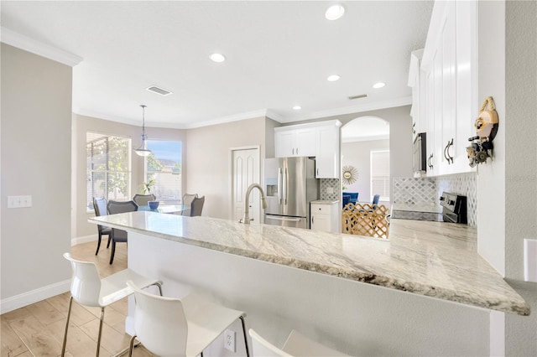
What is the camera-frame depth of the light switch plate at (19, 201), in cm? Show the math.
Edge pixels: (7, 202), (32, 201)
Physical size parallel to the image plane ≈ 23.9 cm
Size in pixels = sqrt((32 - 7)^2 + (202 - 201)^2) = 25 px
Focal length ≈ 230 px
Distance = focal length * physical size / size in pixels = 230 * 23.9 / 25 = 219.9 cm
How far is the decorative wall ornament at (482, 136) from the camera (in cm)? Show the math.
Edge pixels: (489, 96), (476, 166)
Physical size parallel to the image plane ≈ 21.3 cm
Size in pixels = sqrt((489 - 476)^2 + (166 - 96)^2) = 71 px
Distance = focal length * physical size / size in pixels = 230 * 21.3 / 71 = 69.0 cm
